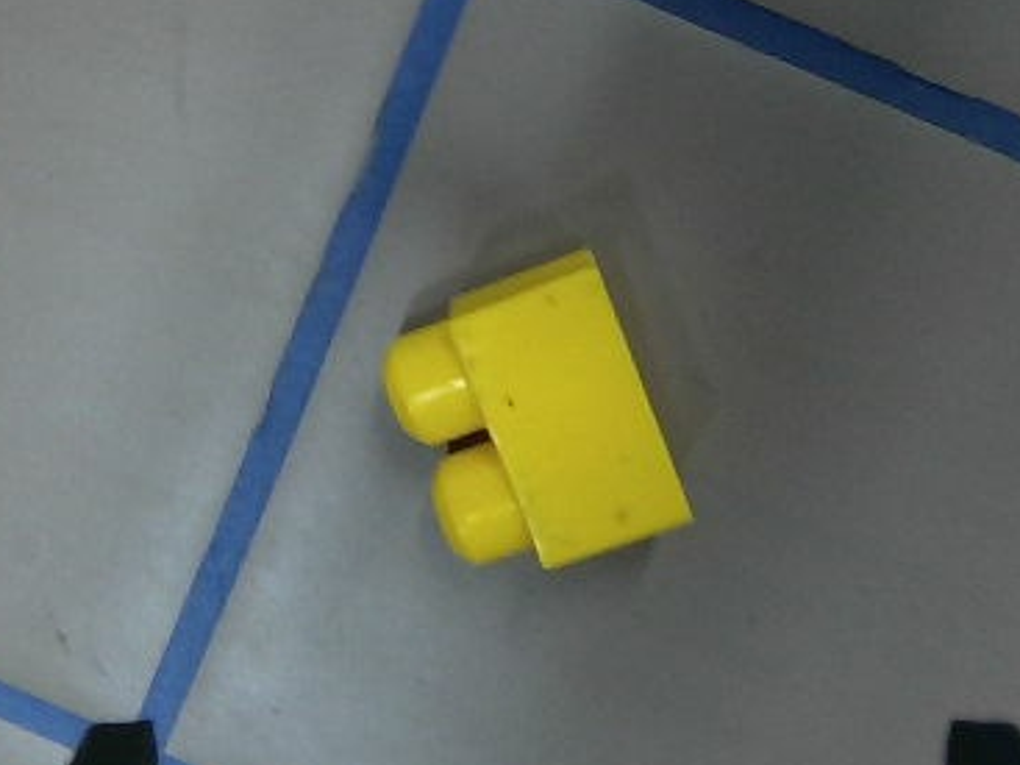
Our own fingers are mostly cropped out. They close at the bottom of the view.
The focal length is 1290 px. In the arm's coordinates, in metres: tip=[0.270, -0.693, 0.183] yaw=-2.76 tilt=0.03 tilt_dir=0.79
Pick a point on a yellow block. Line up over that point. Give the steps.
Yellow block: pixel (568, 474)
Going straight down, the gripper lands at: (535, 454)
Gap right in the image ~ 0.007 m
Gap up in the image ~ -0.005 m
Image right, in the arm's axes = (cos(yaw), sin(yaw)) = (cos(-2.76), sin(-2.76)) = (-0.928, -0.372)
Image up, in the arm's axes = (-sin(yaw), cos(yaw)) = (0.372, -0.928)
Move = gap right * image right + gap up * image up = 0.007 * (-0.928, -0.372) + (-0.005) * (0.372, -0.928) = (-0.008, 0.002) m
Goal = tip + move = (0.270, -0.693) + (-0.008, 0.002) = (0.262, -0.691) m
Length of the move = sqrt((-0.008)**2 + 0.002**2) = 0.008 m
Lined up to begin with (within 0.02 m)? 0.008 < 0.02, so yes
